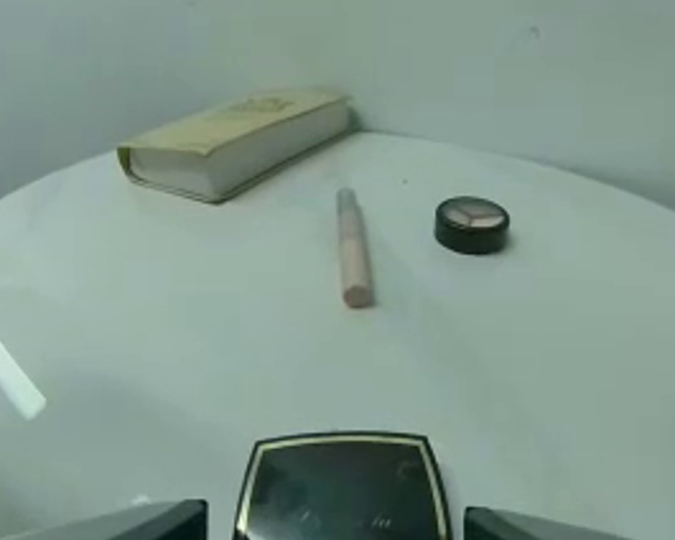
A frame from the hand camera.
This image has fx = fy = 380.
Input: distance camera the spot at [64, 475]
Give it in mm. Return JSON.
Output: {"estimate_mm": 134}
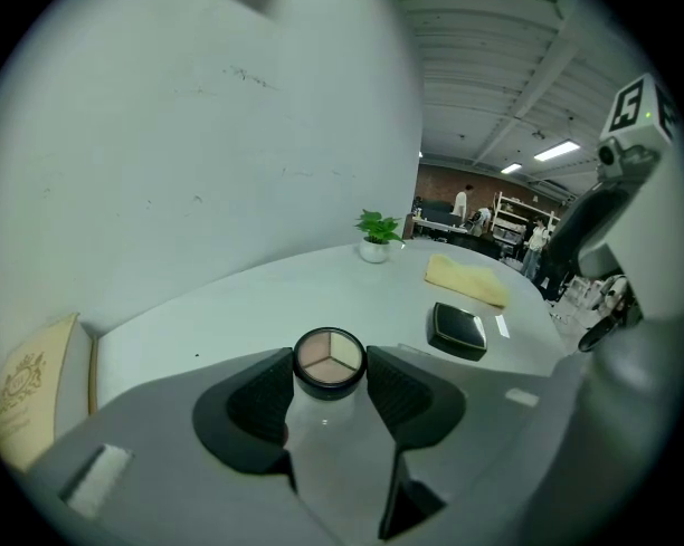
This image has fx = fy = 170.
Input: distance camera the spot at [230, 328]
Give it in mm. Return JSON.
Output: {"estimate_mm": 155}
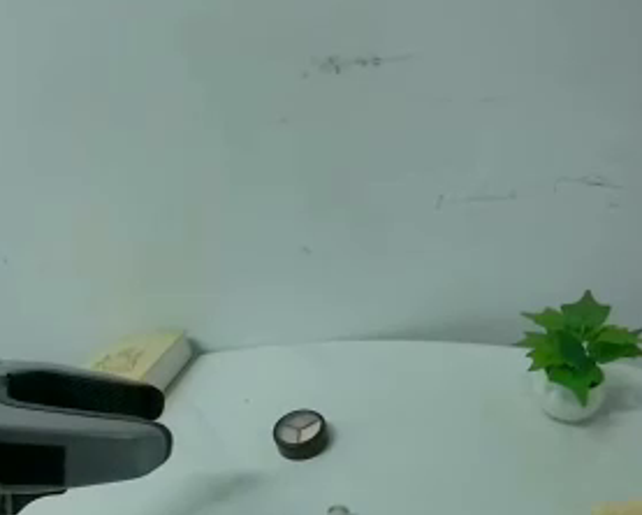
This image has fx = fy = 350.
Input: distance camera the spot at [527, 434]
Give it in mm. Return JSON.
Output: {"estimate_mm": 246}
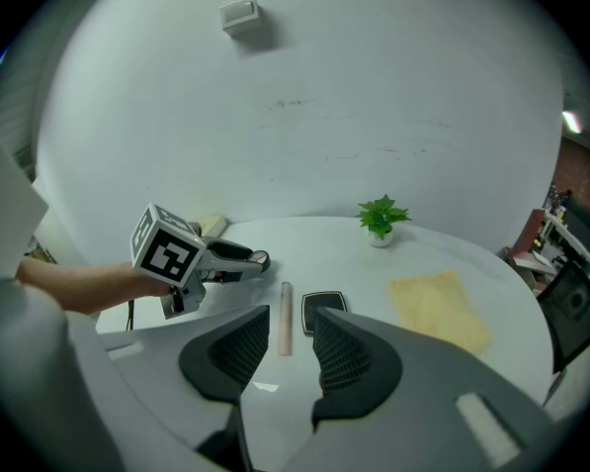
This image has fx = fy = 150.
Input: distance camera the spot at [210, 251]
Give it in mm. Return JSON.
Output: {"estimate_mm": 221}
